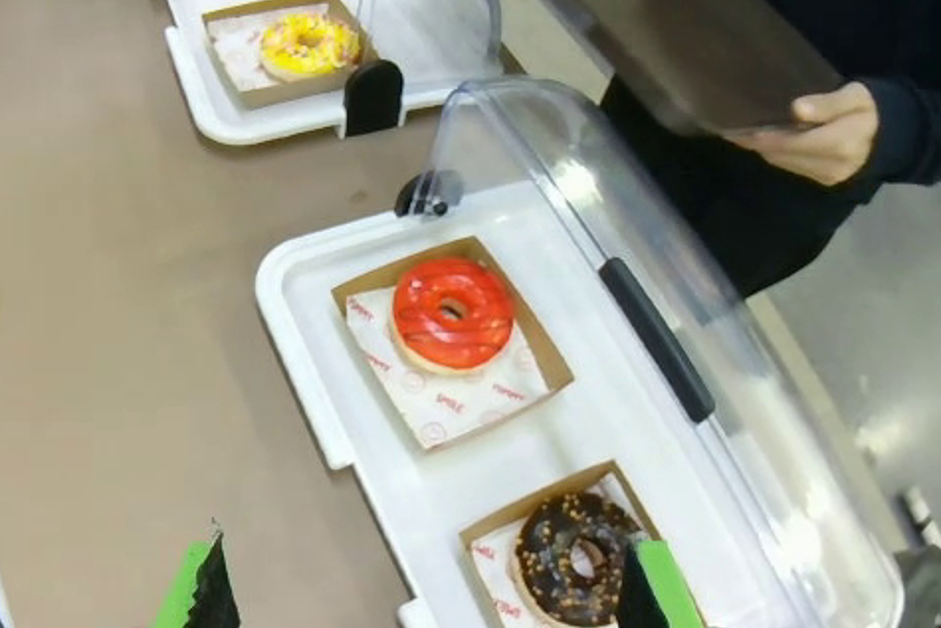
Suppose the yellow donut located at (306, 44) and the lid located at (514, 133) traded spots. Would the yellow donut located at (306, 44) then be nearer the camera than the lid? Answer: Yes
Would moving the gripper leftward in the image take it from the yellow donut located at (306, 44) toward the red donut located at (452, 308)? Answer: No
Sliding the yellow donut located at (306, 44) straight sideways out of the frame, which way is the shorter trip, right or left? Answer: Left
